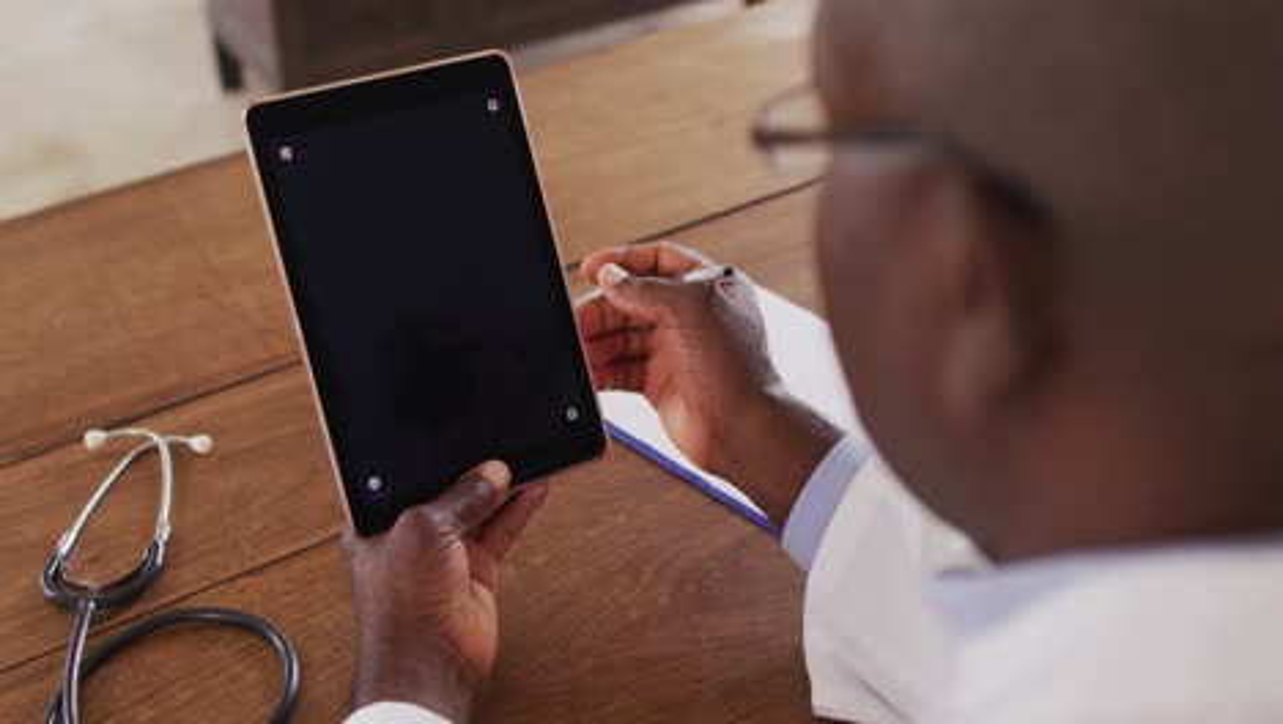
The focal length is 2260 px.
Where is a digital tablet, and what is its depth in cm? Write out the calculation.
Pixel: (426, 283)
Opposite edges: (371, 80), (470, 464)
Size in pixels = √((470 − 371)² + (464 − 80)²) = 397 px
True size ≈ 19.8 cm
Distance from the camera = focal length × true size ÷ size in pixels = 2260 × 19.8 ÷ 397 = 112.7 cm
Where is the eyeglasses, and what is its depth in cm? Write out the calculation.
Pixel: (818, 141)
Opposite edges: (755, 119), (1043, 204)
Size in pixels = √((1043 − 755)² + (204 − 119)²) = 300 px
True size ≈ 11.4 cm
Distance from the camera = focal length × true size ÷ size in pixels = 2260 × 11.4 ÷ 300 = 85.9 cm
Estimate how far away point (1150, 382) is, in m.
0.80
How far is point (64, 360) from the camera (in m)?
1.27
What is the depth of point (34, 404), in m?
1.24
